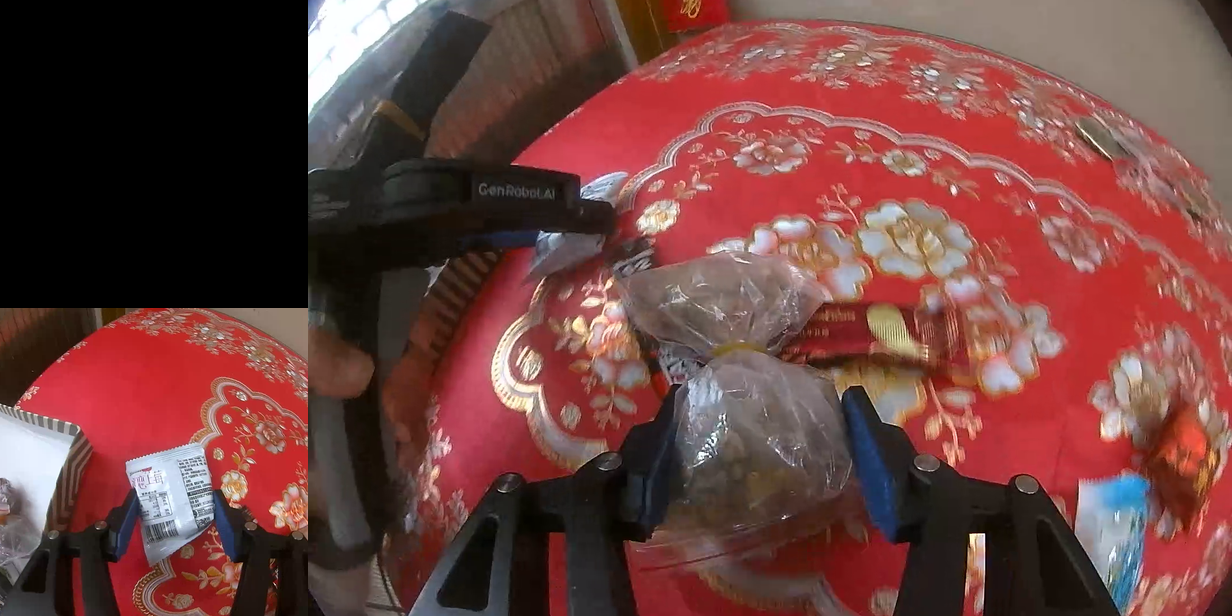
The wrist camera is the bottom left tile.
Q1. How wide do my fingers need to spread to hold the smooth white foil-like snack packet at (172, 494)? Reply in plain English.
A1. roughly 5.0cm

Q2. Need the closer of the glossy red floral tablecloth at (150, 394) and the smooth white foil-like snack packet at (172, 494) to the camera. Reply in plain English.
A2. the smooth white foil-like snack packet

